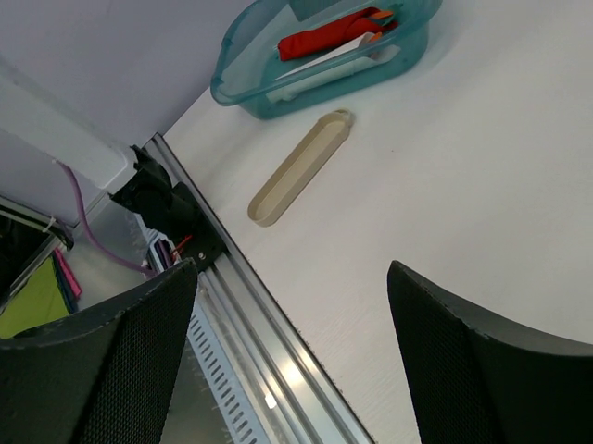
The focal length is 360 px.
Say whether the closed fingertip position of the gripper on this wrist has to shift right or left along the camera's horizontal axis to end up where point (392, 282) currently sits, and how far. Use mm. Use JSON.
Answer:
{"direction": "right", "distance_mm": 40}

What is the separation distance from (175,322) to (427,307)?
8.1 cm

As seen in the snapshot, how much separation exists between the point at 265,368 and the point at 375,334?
5.42 inches

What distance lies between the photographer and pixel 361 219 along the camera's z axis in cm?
43.7

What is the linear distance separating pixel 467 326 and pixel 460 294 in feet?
0.963

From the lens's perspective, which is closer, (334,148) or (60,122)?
(60,122)

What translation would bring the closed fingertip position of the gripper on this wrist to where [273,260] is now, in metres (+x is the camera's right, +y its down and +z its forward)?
(-0.029, 0.033, 0.331)

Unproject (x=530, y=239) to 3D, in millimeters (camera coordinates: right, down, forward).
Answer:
(216, 16, 334)

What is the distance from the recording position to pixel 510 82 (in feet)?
1.360

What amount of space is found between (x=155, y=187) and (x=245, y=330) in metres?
0.226

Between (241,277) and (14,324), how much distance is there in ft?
1.866

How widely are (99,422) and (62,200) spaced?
0.836 metres

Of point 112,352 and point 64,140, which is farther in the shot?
point 64,140

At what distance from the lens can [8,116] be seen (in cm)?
36.5

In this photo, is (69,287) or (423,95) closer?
(423,95)

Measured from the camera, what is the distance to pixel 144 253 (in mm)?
631

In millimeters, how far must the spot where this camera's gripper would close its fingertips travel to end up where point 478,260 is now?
269

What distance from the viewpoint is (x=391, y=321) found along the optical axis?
1.206ft

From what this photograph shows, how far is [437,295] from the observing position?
103 mm

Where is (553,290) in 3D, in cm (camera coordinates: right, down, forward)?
(22.0, 6.0, 30.8)

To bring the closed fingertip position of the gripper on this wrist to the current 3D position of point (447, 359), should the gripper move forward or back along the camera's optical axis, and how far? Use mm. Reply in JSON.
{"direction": "back", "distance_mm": 59}

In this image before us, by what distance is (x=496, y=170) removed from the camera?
1.241ft

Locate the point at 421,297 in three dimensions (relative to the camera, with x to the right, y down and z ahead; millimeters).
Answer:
(37, 23, 108)

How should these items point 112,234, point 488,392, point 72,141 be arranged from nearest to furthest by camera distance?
1. point 488,392
2. point 72,141
3. point 112,234

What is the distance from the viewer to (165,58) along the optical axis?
0.725 meters

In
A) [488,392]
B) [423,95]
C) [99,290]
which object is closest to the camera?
[488,392]

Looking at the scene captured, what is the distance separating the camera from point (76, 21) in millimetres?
621
